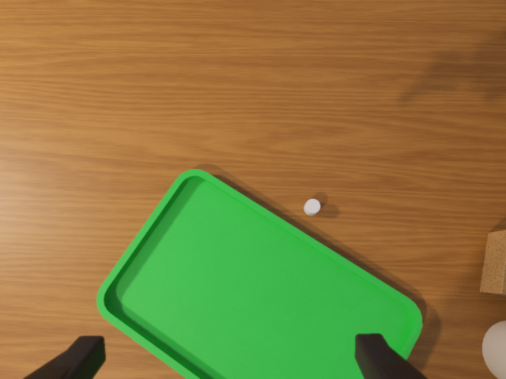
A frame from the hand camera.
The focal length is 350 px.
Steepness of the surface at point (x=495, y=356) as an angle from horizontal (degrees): 83°
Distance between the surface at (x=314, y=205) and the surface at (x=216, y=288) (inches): 5.4 inches
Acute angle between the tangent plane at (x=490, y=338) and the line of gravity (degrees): 7°
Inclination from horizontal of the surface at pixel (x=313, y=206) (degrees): 0°
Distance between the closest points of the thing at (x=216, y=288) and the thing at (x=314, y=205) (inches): 0.9 inches
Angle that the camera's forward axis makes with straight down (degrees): 13°
